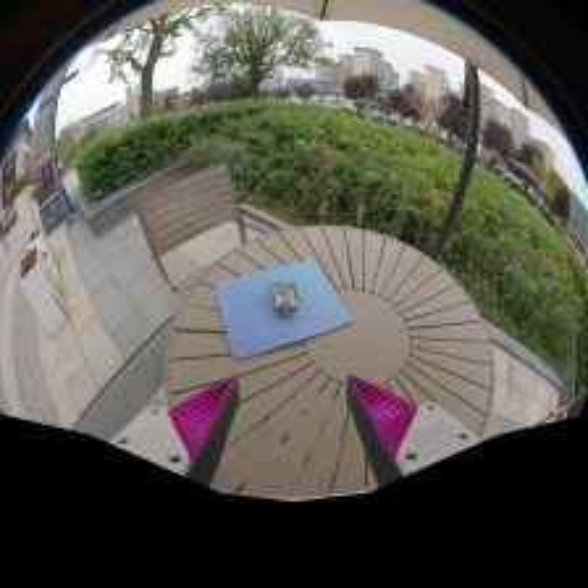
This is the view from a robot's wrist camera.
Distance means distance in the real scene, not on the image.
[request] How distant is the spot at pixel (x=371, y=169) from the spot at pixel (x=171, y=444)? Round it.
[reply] ~208 centimetres
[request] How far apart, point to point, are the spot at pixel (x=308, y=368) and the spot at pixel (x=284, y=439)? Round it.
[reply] ~14 centimetres
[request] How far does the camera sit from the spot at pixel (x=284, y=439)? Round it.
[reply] ~32 centimetres
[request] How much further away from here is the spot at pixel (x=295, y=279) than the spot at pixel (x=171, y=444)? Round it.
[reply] ~48 centimetres
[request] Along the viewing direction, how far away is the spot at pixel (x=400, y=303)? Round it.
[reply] ~53 centimetres
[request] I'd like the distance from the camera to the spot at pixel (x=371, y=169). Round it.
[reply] ~168 centimetres
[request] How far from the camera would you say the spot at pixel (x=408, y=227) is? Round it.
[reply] ~163 centimetres
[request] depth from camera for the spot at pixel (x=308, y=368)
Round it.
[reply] ~41 centimetres
